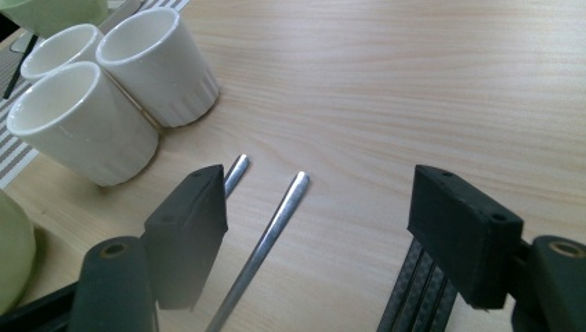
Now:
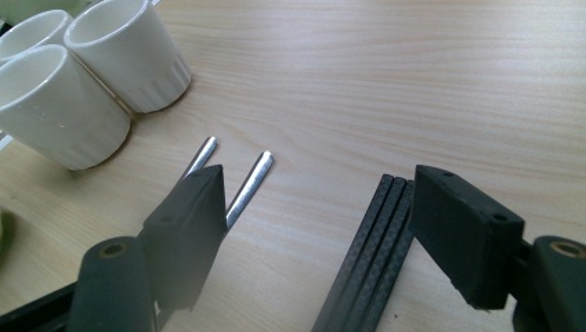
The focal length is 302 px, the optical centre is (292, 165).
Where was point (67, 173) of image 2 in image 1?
[96, 189]
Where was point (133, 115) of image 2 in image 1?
[161, 129]
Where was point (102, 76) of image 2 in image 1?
[133, 93]
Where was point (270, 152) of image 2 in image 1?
[305, 172]
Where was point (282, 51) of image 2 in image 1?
[311, 64]
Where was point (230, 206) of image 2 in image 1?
[266, 229]
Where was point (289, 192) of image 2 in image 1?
[328, 216]
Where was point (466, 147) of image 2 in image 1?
[515, 171]
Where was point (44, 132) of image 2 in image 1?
[78, 151]
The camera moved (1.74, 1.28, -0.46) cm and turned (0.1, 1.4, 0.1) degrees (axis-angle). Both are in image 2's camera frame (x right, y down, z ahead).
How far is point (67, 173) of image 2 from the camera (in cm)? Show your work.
In image 1: (96, 189)
Lens distortion: small
Without the rotation = (96, 189) rotated by (-0.1, -1.4, -0.1) degrees = (85, 190)
Parallax in x = 85 - 67 = 18 px
Pixels from centre = 85 - 292 = -207 px
Depth = (focal length * move right - pixels from centre * move ahead) / parallax = (302 * 1.74 - (-207) * (-0.46)) / 18 = (525.48 - 95.22) / 18 = 430.26 / 18 = 23.9 cm
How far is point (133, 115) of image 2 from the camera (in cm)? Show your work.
In image 1: (161, 129)
Lens distortion: small
Without the rotation = (161, 129) rotated by (-0.1, -1.4, -0.1) degrees = (152, 129)
Parallax in x = 152 - 133 = 19 px
Pixels from centre = 152 - 292 = -140 px
Depth = (focal length * move right - pixels from centre * move ahead) / parallax = (302 * 1.74 - (-140) * (-0.46)) / 19 = (525.48 - 64.4) / 19 = 461.08 / 19 = 24.3 cm
